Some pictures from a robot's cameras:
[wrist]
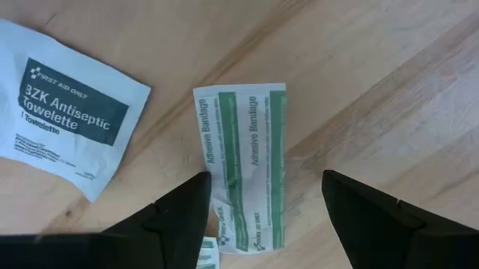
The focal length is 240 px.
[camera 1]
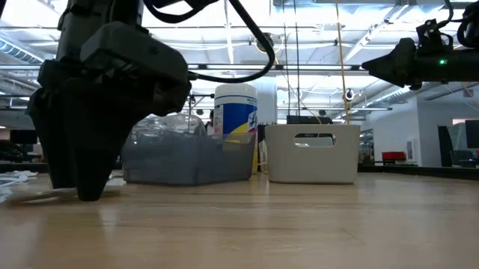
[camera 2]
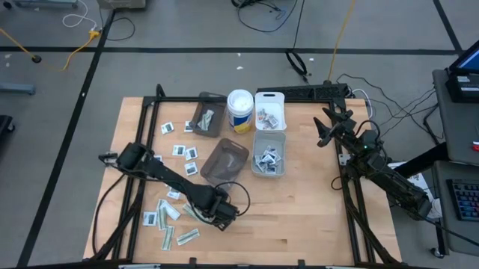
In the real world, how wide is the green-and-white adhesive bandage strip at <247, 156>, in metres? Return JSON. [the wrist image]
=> {"result_m": 0.032}
